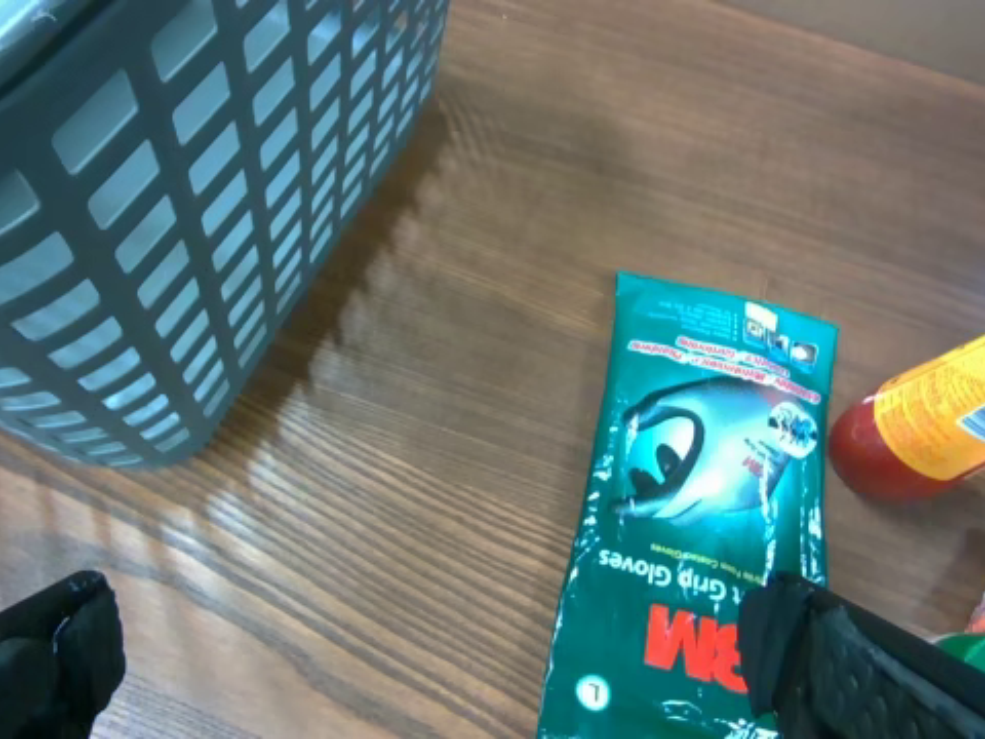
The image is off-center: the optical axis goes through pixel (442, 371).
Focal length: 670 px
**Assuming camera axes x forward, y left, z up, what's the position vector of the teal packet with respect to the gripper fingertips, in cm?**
(26.0, -14.0, -4.2)

